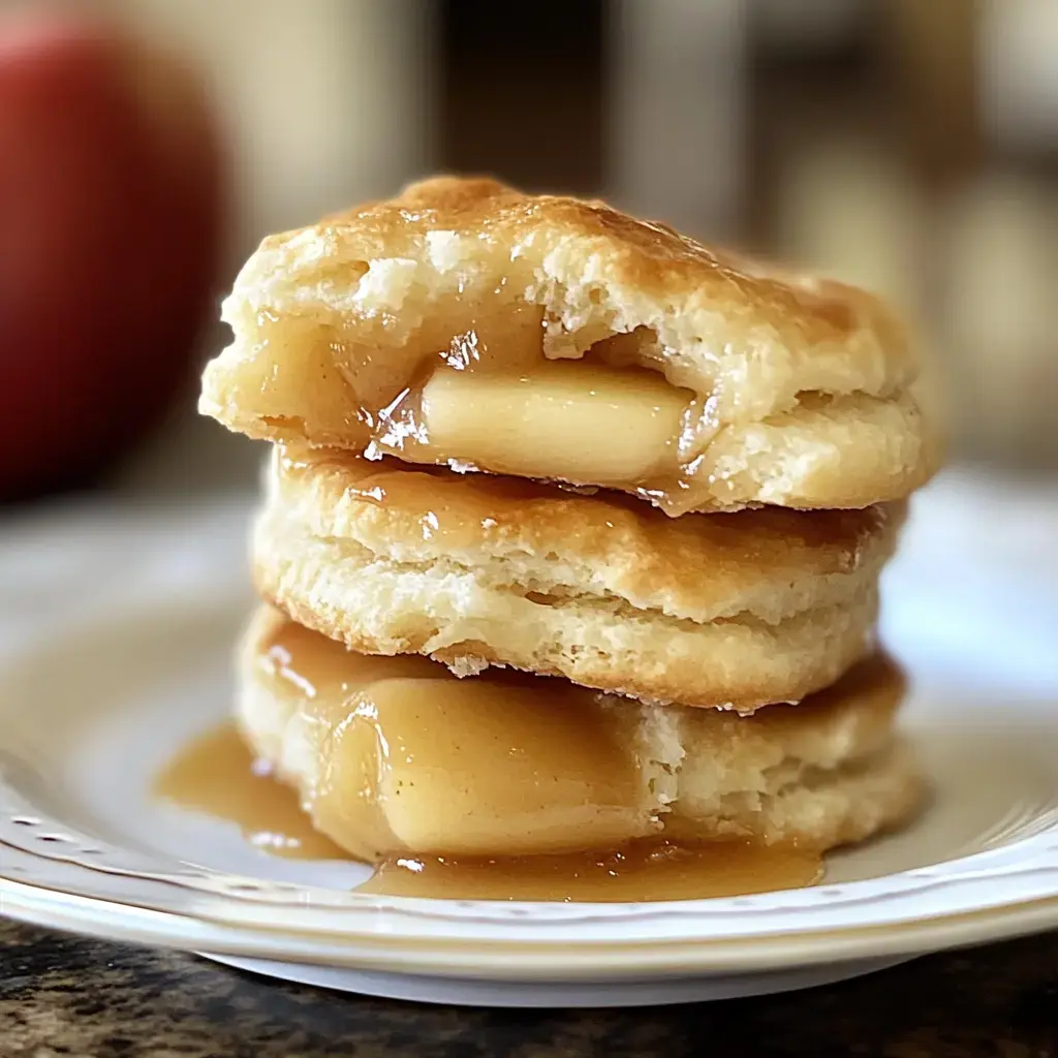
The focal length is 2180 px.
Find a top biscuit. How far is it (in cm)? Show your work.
Position in the image: (570, 352)
Opposite edges: (226, 305), (920, 410)
Size in pixels = sqrt((920 - 226)^2 + (410 - 305)^2) = 702 px
Real size: about 7.1 cm
Depth = focal length * real size / size in pixels = 2180 * 7.1 / 702 = 22.0 cm
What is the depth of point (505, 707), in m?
0.224
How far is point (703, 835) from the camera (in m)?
0.227
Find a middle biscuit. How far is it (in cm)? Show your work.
Position in the image: (570, 581)
Opposite edges: (258, 543), (872, 618)
Size in pixels = sqrt((872 - 258)^2 + (618 - 543)^2) = 619 px
Real size: about 6.2 cm
Depth = focal length * real size / size in pixels = 2180 * 6.2 / 619 = 21.8 cm
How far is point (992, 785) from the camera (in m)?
0.247
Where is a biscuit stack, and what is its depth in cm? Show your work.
Position in the image: (566, 532)
Opposite edges: (227, 300), (915, 776)
Size in pixels = sqrt((915 - 227)^2 + (776 - 300)^2) = 837 px
Real size: about 8.5 cm
Depth = focal length * real size / size in pixels = 2180 * 8.5 / 837 = 22.1 cm
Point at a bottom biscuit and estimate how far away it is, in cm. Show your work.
Position in the image: (561, 755)
Opposite edges: (244, 729), (921, 787)
Size in pixels = sqrt((921 - 244)^2 + (787 - 729)^2) = 679 px
Real size: about 7.1 cm
Depth = focal length * real size / size in pixels = 2180 * 7.1 / 679 = 22.8 cm
